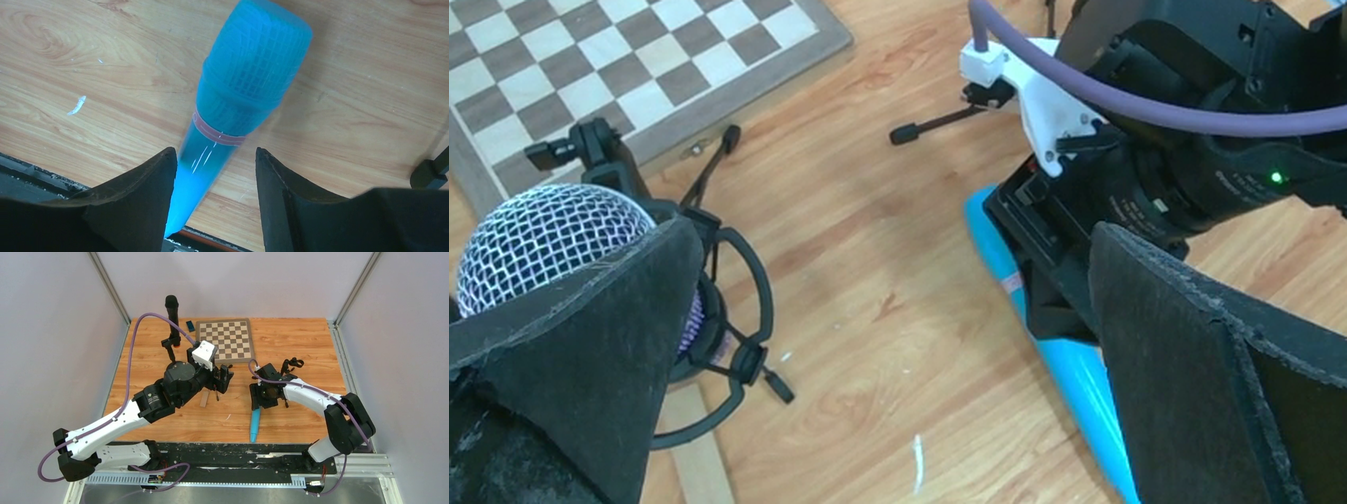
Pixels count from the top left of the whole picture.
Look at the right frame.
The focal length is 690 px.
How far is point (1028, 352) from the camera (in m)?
0.463
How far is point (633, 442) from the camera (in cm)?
11.4
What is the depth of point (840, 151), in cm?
51.8
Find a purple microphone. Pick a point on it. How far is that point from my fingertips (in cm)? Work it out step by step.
Where the fingertips would meet: pixel (890, 237), depth ~ 14.9 cm
Purple microphone: pixel (553, 239), depth ~ 16.8 cm
Forward = object depth - fingertip depth = 16.8 - 14.9 = 1.9 cm
Right of the fingertips ~ -8.3 cm
Down from the fingertips ~ 0.3 cm
Distance = sqrt(forward**2 + right**2 + down**2) = sqrt(1.9**2 + (-8.3)**2 + 0.3**2) = 8.5 cm
